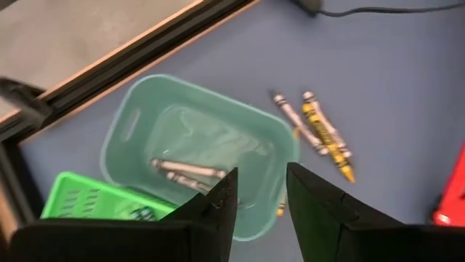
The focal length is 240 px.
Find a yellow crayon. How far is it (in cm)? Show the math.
Location: (309, 110)
Edge pixels: (304, 103), (353, 182)
Span in pixels = sqrt((353 - 304)^2 + (182 - 103)^2) = 93 px
Actual span ≈ 9.5 cm
Distance = focal length * actual span / span in pixels = 240 * 9.5 / 93 = 24.5 cm
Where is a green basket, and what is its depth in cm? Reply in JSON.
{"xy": [83, 199], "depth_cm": 23.1}
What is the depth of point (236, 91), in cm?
26.0
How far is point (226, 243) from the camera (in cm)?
7.2
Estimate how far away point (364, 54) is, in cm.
25.5
